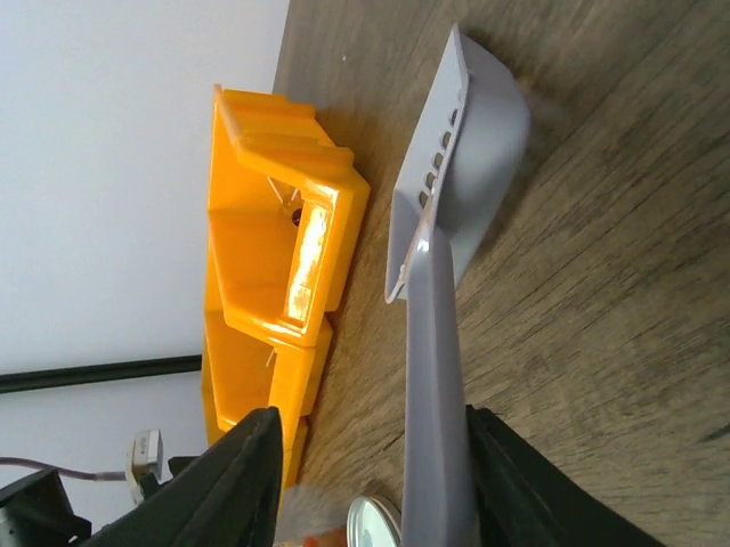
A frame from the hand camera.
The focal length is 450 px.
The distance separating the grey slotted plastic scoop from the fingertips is 83 millimeters.
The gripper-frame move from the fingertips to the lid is 4 millimeters right, 193 millimeters down and 119 millimeters forward.
